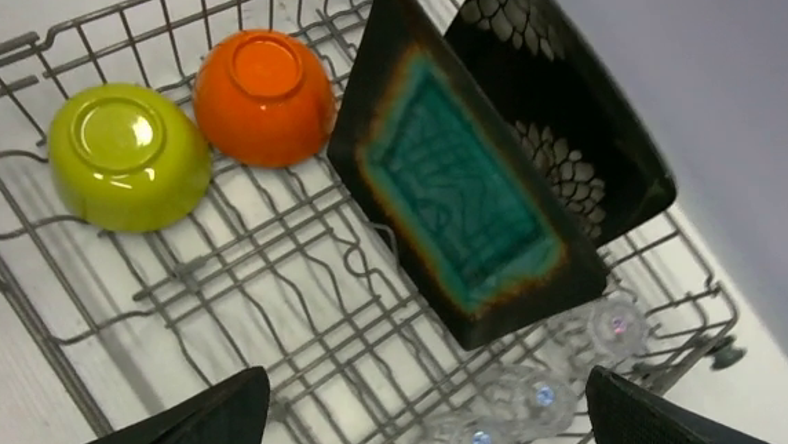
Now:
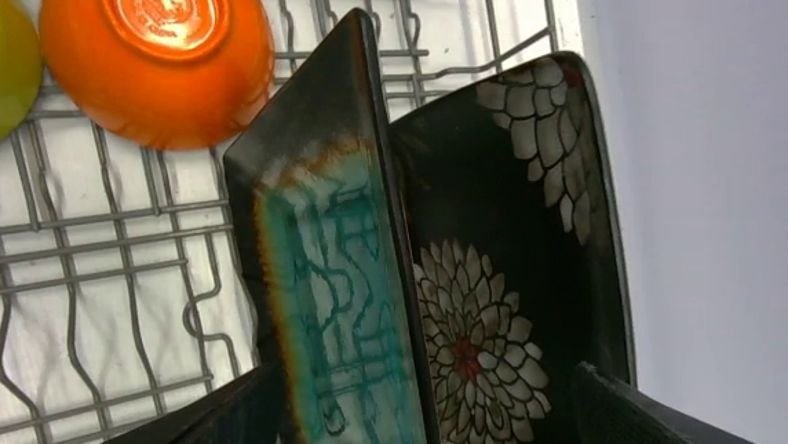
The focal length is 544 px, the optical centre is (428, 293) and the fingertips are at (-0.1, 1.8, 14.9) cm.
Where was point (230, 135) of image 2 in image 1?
[324, 142]
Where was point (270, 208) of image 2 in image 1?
[371, 166]
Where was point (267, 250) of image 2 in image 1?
[380, 194]
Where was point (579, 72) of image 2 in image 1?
out of view
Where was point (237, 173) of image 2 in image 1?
[339, 154]
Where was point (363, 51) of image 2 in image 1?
out of view
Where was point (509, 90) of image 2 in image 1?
[478, 1]
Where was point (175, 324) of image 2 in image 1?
[342, 273]
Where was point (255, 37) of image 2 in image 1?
[318, 68]
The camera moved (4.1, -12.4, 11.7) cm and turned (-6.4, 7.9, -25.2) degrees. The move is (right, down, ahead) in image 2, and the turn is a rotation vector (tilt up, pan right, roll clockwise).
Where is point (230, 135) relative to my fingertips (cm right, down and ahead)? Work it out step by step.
Match in image 1: (324, 142)
Lens distortion: small
With the camera's turn undone = (324, 142) rotated by (6.4, -7.9, 25.2) degrees = (335, 21)
Disparity in y = 21 − 135 = -114 px
Pixels from centre = 21 − 293 = -272 px
Depth = (focal length × move down − pixels from centre × move ahead) / disparity = (544 × (-12.4) − (-272) × 11.7) / (-114) = (-6745.6 − (-3182.4)) / (-114) = -3563.2 / (-114) = 31.3 cm
Right of the camera ≈ -11.5 cm
Down from the camera ≈ -9.2 cm
Offset = (right, down, depth) − fingertips = (-11.5, -9.2, 31.3) − (-0.1, 1.8, 14.9) = (-11.4, -11.0, 16.4) cm
Is that point where the fingertips would close? no
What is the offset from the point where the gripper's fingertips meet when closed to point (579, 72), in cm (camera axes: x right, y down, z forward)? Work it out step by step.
Match in image 1: out of view, so can't triangulate
Depth by eye ≈ 18.7 cm
Right of the camera = (x − centre x) × depth / focal length = (579 − 428) × 18.7 / 544 = 5.2 cm
Down from the camera = (y − centre y) × depth / focal length = (72 − 293) × 18.7 / 544 = -7.6 cm
Offset = (right, down, depth) − fingertips = (5.2, -7.6, 18.7) − (-0.1, 1.8, 14.9) = (5.3, -9.4, 3.8) cm
Is that point where the fingertips would close? no
